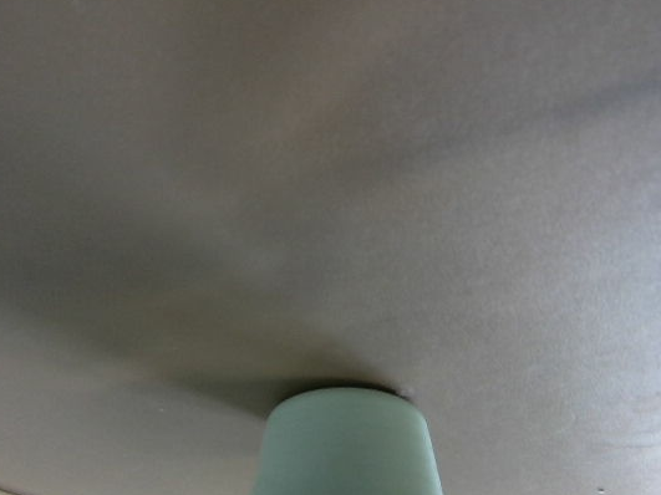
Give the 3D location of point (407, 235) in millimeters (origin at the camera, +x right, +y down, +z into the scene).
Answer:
(18, -3, 132)

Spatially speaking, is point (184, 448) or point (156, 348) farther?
point (184, 448)

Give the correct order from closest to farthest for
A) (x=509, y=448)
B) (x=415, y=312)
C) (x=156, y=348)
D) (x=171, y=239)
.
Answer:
(x=171, y=239) → (x=415, y=312) → (x=156, y=348) → (x=509, y=448)

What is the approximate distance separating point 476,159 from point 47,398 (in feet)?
0.587

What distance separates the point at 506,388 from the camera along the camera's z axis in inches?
7.52

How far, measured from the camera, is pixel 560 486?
10.56 inches

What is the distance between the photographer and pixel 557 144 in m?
0.109

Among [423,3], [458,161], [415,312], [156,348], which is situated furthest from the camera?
[156,348]

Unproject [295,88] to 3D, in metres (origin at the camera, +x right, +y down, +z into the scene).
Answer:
(-0.006, -0.028, 0.101)

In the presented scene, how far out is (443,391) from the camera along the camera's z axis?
19.4 centimetres

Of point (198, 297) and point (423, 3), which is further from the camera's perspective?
point (198, 297)

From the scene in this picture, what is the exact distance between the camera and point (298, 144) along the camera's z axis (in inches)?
4.40

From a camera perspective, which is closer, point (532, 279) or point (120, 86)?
point (120, 86)

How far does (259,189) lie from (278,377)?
0.088m

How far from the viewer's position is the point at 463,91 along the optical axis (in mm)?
100

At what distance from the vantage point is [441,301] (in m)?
0.152

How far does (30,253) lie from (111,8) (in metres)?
0.076

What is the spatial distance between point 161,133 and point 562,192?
3.22 inches

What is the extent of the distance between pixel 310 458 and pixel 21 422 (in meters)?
0.128

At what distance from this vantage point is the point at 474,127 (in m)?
0.106

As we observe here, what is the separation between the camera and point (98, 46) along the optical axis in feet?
0.317

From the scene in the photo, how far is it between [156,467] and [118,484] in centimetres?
3.8

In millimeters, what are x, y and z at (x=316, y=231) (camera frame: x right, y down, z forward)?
(-3, -4, 132)
